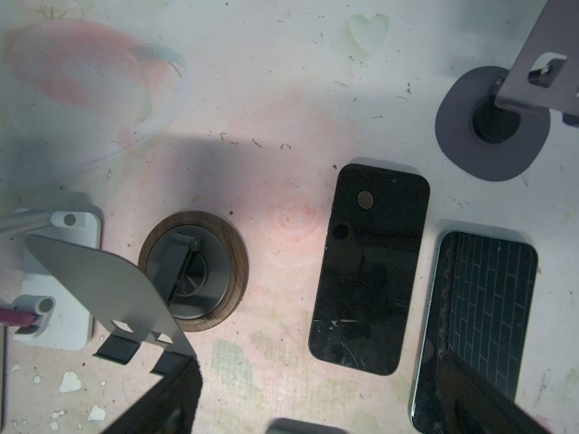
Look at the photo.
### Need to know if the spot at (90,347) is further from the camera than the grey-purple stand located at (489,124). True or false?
true

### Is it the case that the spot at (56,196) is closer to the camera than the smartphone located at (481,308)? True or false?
false

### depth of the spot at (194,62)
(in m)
0.233 m

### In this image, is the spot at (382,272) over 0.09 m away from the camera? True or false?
true

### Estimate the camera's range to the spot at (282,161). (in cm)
21.2 cm

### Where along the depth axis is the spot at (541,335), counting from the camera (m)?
0.168 m

